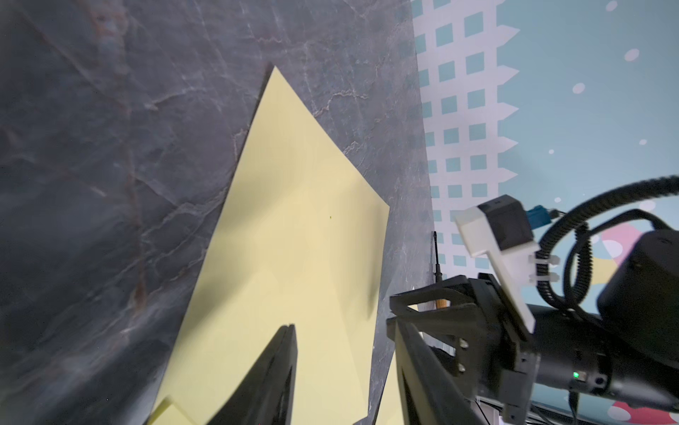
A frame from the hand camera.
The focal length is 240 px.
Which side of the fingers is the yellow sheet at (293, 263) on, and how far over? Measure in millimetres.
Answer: 29mm to the left.
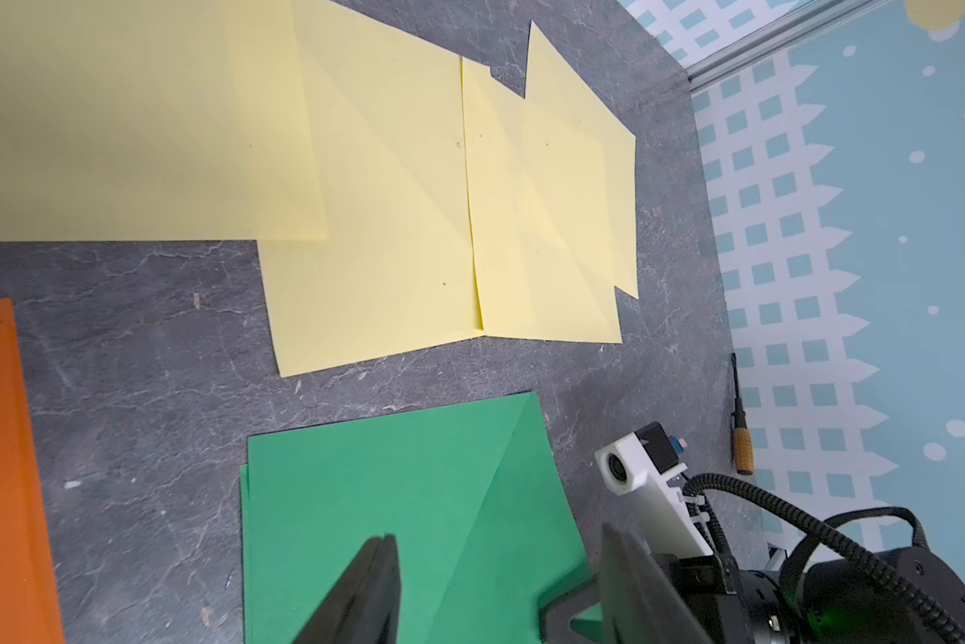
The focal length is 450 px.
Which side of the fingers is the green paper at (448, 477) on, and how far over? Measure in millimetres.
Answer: 26mm to the left.
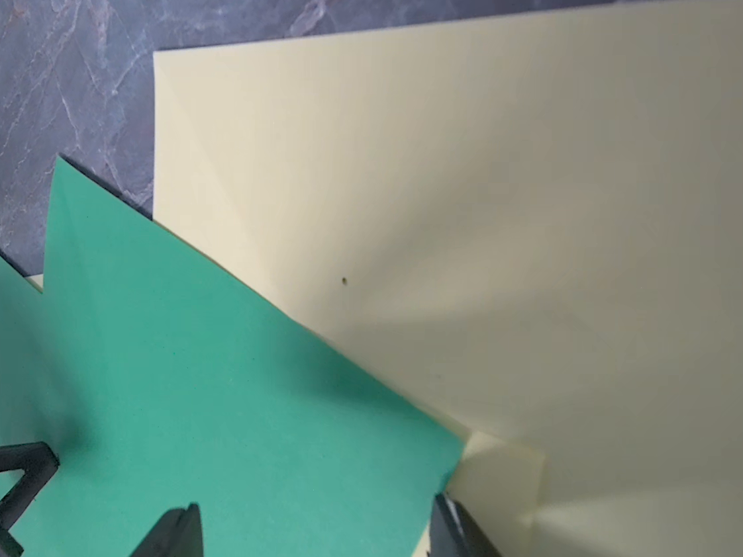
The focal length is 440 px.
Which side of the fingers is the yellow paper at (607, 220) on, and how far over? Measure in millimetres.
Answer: 50mm to the right.
